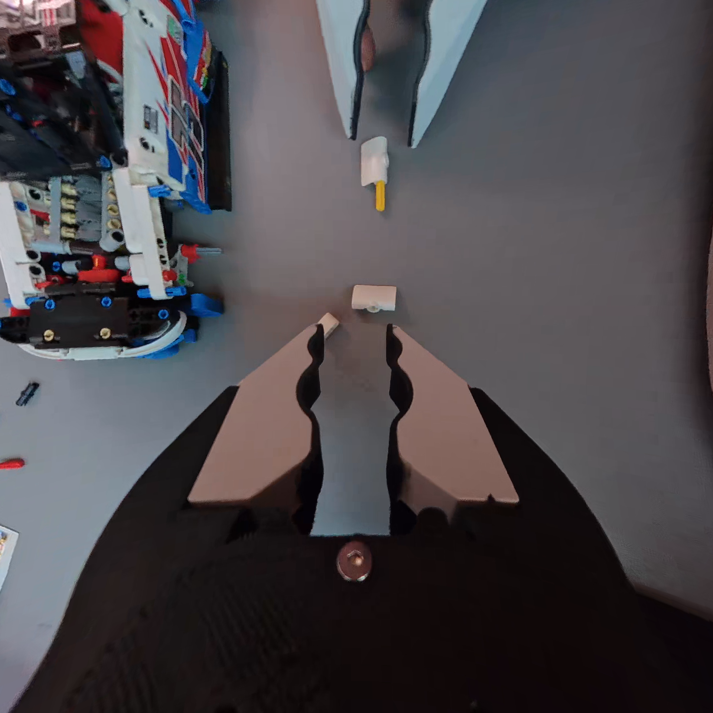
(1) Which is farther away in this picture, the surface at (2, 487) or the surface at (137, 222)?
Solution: surface at (2, 487)
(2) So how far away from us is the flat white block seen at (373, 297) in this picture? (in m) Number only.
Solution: 0.167
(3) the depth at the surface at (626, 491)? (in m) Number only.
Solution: 0.154
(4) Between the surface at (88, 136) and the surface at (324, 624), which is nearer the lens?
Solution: surface at (324, 624)
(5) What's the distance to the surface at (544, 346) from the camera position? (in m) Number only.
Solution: 0.162
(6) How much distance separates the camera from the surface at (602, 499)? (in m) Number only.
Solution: 0.155
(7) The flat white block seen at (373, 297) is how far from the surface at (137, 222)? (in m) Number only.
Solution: 0.124
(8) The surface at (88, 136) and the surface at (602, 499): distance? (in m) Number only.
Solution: 0.310
